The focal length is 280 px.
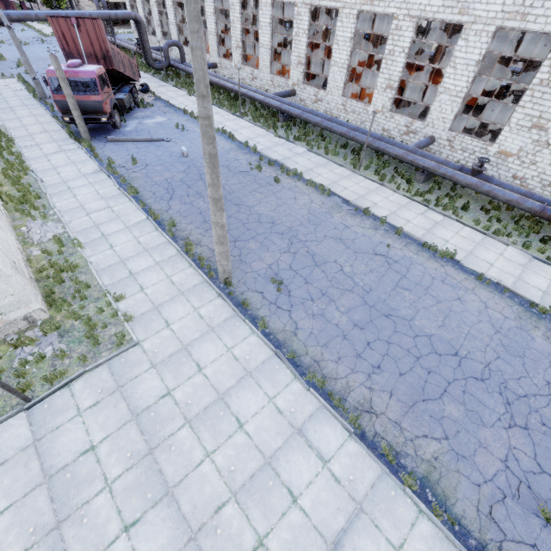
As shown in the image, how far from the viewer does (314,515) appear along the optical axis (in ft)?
19.8

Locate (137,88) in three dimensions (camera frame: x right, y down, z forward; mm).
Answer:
(-12868, -17438, 25656)

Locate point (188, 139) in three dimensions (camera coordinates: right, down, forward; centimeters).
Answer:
(-623, -974, 1966)

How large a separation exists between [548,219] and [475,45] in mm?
10612

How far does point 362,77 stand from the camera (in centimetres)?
2419

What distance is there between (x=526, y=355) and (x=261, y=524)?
9.44 meters

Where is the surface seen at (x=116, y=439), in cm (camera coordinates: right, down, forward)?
(-395, 407, 684)

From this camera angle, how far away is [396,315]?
9859 mm

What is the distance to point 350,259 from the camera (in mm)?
11773

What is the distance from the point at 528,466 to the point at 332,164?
1661 centimetres

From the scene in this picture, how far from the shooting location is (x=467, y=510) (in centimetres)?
622

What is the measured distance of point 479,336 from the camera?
30.9ft

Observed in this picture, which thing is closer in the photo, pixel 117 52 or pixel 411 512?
pixel 411 512

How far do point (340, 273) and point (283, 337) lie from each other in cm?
385

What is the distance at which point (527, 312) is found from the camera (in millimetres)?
10258

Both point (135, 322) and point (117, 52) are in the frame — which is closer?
point (135, 322)

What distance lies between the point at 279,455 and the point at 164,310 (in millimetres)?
5773

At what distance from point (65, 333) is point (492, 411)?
1295cm

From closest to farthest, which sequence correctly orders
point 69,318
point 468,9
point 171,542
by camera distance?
point 171,542, point 69,318, point 468,9

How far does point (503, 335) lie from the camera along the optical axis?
9.50 meters

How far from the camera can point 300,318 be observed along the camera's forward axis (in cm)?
956

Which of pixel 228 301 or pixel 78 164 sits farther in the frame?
pixel 78 164

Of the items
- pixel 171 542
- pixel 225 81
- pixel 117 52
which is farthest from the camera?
pixel 225 81
